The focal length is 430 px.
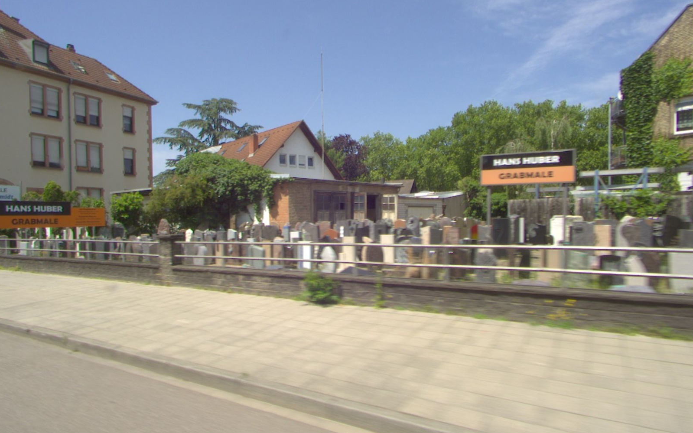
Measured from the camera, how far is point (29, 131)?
27.3 meters

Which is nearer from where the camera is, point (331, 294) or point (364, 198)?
point (331, 294)

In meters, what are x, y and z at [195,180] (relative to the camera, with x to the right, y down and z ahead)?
(-7.84, -1.81, 21.74)

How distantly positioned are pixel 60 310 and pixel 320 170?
138ft

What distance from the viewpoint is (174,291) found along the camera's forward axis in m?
8.16

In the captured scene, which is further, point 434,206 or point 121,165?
point 121,165

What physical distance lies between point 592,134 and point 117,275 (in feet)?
277

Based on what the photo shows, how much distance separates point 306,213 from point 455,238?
12175 mm

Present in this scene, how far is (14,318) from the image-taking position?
6.34 meters

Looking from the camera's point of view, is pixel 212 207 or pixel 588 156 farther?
pixel 588 156

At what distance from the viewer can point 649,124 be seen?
82.2 feet

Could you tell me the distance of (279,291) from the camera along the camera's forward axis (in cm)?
745

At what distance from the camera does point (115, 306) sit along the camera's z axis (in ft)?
23.0

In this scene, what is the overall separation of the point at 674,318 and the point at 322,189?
64.7ft

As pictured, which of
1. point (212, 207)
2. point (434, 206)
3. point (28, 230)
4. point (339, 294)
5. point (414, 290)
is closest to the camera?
point (414, 290)

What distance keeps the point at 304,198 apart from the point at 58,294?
49.9 ft

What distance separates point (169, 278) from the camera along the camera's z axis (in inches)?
350

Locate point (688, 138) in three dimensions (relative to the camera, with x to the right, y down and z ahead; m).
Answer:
(18.34, -4.04, 23.98)

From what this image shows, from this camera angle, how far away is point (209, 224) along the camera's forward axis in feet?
74.8

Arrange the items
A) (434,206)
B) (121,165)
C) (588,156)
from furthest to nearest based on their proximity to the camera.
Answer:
(588,156) > (121,165) > (434,206)

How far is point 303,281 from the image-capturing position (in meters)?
7.06

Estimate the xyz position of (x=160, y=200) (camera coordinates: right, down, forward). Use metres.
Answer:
(-9.77, -0.79, 21.85)

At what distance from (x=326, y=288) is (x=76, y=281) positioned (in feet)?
21.8
